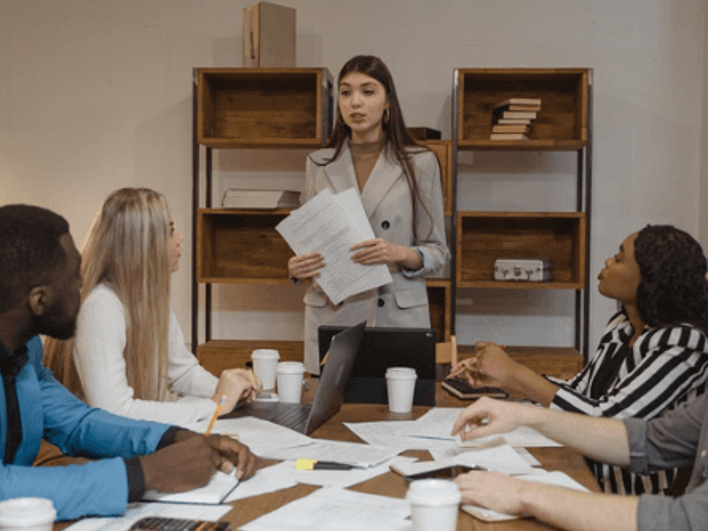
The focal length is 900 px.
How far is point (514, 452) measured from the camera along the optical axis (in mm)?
1669

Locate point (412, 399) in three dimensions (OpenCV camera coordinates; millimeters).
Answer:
(135, 311, 2098)

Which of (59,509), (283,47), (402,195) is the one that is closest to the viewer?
(59,509)

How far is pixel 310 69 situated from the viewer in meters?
4.03

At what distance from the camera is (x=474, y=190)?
444 cm

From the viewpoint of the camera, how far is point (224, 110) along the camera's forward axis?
4412mm

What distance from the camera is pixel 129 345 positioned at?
214cm

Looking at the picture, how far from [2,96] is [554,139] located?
2786 millimetres

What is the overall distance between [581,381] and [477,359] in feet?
1.16

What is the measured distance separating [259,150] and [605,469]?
2.92 m

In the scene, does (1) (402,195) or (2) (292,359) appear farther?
(2) (292,359)

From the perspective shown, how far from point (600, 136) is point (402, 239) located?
1.76 metres

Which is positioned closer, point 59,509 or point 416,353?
point 59,509

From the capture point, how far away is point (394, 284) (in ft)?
9.76

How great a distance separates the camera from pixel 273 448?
167 centimetres

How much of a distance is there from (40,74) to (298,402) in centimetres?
312

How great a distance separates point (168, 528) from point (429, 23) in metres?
3.63

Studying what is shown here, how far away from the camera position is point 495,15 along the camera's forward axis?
4408mm

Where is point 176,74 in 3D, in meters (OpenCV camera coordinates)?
(-0.90, -0.97, 4.53)

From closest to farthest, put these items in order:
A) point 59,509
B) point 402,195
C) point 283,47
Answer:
point 59,509 → point 402,195 → point 283,47

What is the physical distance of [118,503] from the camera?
4.13 feet

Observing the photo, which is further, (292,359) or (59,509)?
(292,359)

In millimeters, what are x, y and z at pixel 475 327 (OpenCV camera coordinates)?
(602, 307, 4455)
